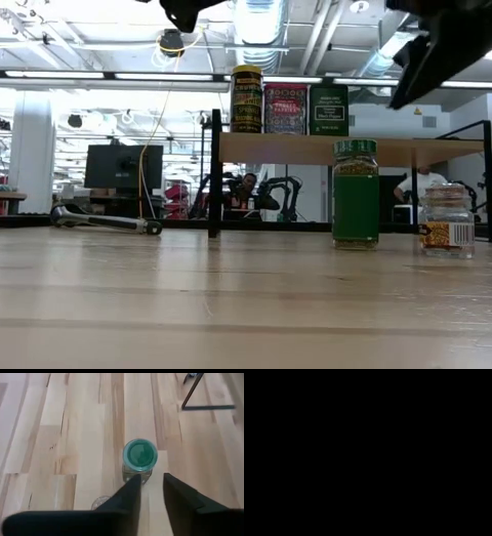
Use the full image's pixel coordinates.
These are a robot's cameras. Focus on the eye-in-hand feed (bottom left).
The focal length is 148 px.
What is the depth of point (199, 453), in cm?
31.7
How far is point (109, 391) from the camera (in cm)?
35.8
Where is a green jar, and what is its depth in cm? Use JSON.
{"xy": [139, 457], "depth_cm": 18.8}
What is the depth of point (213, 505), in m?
0.061
